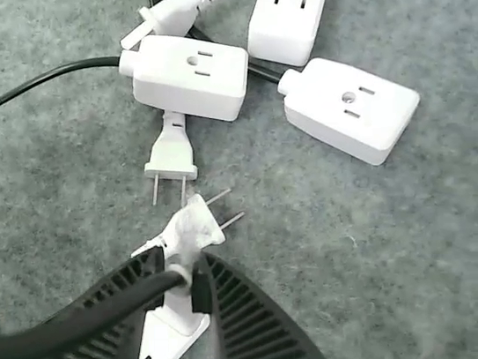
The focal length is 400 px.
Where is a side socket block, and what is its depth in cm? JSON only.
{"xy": [349, 108], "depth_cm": 16.7}
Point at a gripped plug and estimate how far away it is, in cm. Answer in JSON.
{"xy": [198, 225], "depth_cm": 16.7}
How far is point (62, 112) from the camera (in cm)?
20.4
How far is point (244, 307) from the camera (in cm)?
10.3
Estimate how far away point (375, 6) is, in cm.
20.0
